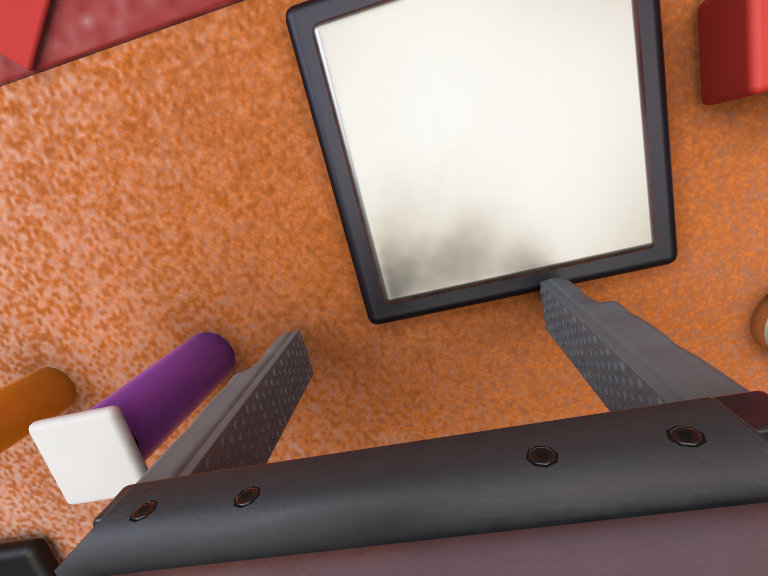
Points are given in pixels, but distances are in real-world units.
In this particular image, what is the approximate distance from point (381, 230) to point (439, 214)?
2.6 cm

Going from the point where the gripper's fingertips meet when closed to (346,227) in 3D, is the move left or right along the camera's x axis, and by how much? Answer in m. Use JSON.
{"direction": "left", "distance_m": 0.033}

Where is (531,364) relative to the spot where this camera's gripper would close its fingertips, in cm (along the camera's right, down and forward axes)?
(5.7, 1.9, 1.5)

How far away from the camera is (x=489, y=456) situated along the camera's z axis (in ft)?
0.21

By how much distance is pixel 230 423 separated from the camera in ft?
0.40

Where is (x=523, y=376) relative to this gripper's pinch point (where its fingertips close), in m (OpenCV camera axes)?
(0.054, 0.025, 0.017)

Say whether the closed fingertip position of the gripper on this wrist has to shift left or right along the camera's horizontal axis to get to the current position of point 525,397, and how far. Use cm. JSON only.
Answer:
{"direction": "right", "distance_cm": 5.6}

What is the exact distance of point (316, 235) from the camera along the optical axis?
0.19m

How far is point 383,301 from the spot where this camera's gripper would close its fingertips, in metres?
0.02

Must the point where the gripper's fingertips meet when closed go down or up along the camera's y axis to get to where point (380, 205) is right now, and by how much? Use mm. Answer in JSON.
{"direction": "up", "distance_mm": 55}

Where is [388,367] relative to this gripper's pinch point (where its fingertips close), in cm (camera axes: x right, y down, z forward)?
(-1.4, 2.2, 2.2)

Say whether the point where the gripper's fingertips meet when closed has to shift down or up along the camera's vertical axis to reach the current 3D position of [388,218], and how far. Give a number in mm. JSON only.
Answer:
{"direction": "up", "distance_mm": 50}

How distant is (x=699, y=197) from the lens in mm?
171

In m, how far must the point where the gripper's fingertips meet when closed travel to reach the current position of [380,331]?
0.03

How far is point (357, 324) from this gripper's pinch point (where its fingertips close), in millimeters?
34

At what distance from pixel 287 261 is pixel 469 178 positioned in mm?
94

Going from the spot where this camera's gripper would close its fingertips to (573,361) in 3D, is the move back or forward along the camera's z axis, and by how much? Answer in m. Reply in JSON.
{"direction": "back", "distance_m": 0.040}

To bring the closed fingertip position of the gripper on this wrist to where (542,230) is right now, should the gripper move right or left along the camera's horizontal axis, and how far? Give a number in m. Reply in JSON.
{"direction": "right", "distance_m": 0.050}

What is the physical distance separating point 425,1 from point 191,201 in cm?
13.4

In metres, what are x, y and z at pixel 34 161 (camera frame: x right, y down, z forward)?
(-0.170, -0.061, 0.193)
